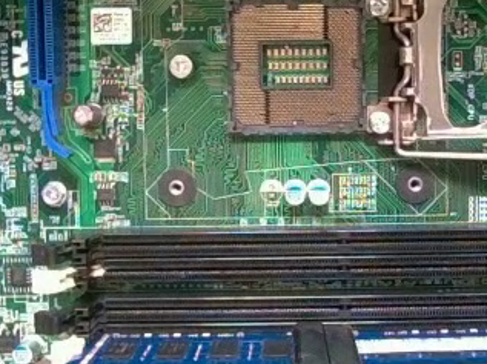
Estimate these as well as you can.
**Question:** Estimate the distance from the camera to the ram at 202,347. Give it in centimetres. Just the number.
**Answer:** 18.1

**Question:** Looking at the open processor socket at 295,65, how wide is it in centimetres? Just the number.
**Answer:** 4.0

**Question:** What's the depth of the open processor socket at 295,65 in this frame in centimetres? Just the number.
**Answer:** 18.9

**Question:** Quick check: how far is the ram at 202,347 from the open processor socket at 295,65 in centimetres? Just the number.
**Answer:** 9.0

